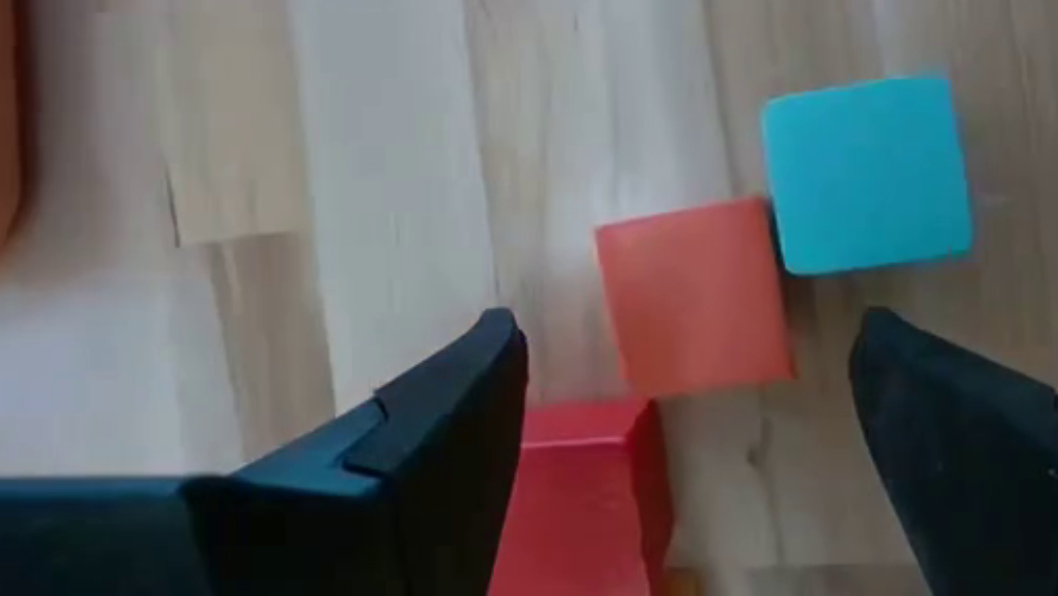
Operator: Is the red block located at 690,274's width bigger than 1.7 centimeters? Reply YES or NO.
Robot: YES
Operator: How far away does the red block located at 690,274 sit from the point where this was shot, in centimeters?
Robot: 11.8
